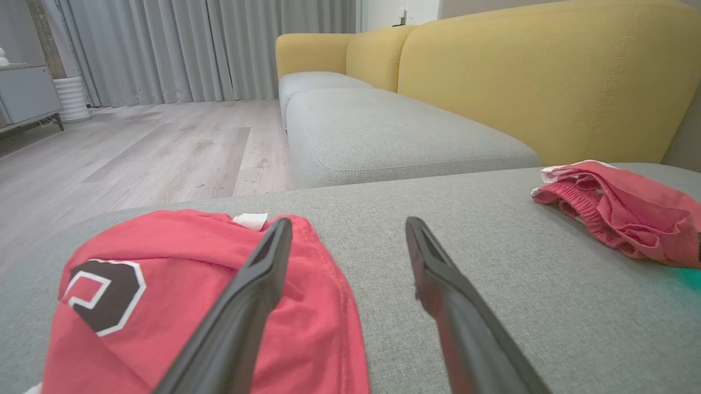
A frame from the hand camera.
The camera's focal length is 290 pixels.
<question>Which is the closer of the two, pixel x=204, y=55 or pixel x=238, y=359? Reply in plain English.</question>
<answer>Between pixel x=204, y=55 and pixel x=238, y=359, the one closer to the camera is pixel x=238, y=359.</answer>
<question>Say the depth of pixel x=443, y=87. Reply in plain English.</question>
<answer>The z-distance from the camera to pixel x=443, y=87 is 1136 mm.</answer>
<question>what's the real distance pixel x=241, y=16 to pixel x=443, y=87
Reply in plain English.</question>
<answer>The actual distance between pixel x=241, y=16 and pixel x=443, y=87 is close to 2786 mm.</answer>
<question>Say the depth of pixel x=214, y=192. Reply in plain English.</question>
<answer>From the lens, pixel x=214, y=192 is about 1196 mm away.</answer>
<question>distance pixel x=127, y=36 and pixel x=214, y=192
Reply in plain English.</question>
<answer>The vector from pixel x=127, y=36 to pixel x=214, y=192 has a length of 2789 mm.</answer>
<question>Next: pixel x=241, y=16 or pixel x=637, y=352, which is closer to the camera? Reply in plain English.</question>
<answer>Of pixel x=241, y=16 and pixel x=637, y=352, the camera is closer to pixel x=637, y=352.</answer>
